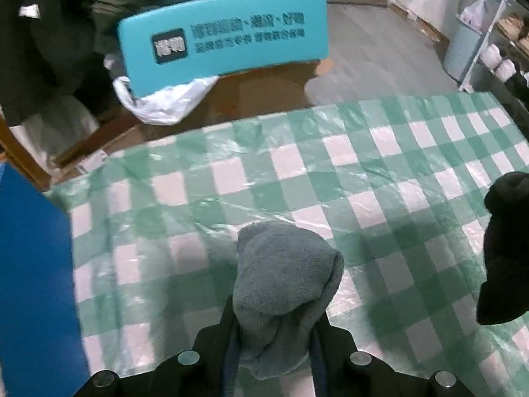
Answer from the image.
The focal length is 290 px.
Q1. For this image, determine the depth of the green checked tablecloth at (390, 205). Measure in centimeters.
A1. 27.5

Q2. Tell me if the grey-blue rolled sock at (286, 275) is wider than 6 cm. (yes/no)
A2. No.

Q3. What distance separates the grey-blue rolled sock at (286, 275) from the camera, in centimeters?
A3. 9.1

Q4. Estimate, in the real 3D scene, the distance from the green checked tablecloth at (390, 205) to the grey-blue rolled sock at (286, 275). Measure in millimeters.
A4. 221

